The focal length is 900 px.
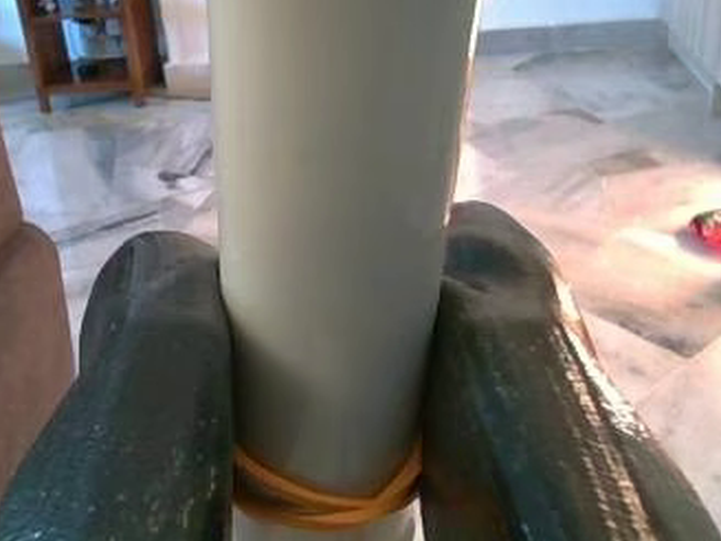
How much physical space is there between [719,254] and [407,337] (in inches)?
65.09

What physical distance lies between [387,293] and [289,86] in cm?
2.0

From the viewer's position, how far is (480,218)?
0.324ft

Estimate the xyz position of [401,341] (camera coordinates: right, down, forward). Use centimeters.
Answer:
(0.3, 0.6, 8.1)

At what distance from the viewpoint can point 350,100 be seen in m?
0.07

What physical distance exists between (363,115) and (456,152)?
0.041 feet

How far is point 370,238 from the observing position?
7.3 centimetres

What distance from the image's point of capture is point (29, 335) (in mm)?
871

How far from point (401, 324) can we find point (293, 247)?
1.3 cm

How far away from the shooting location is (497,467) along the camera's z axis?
6.5 centimetres

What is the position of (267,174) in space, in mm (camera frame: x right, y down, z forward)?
(-8, -8, 71)

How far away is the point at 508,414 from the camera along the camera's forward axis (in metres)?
0.07

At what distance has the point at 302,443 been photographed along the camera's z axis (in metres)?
0.09

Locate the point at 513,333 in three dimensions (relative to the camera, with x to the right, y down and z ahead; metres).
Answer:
(0.012, 0.005, 0.075)

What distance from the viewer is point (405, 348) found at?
0.08 meters

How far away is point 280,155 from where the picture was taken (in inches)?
2.73

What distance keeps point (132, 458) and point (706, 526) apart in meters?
0.04
